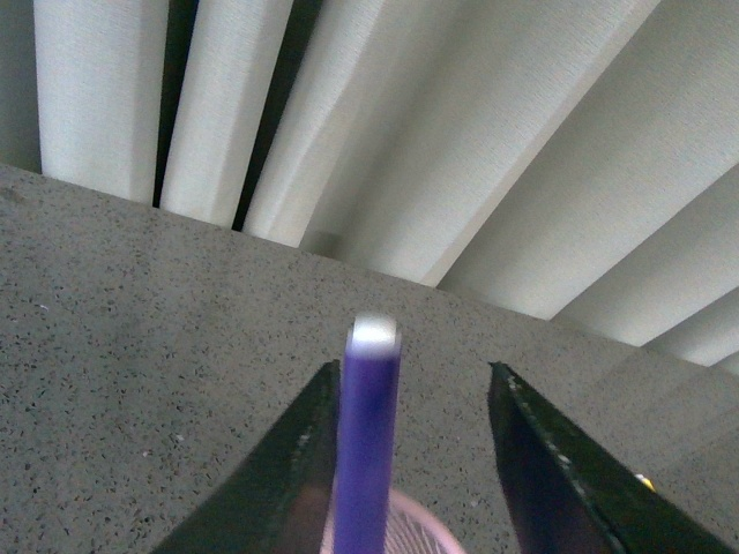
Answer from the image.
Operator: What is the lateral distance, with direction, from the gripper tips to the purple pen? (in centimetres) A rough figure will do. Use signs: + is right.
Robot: -1
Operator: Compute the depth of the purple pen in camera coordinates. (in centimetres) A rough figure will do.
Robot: 9
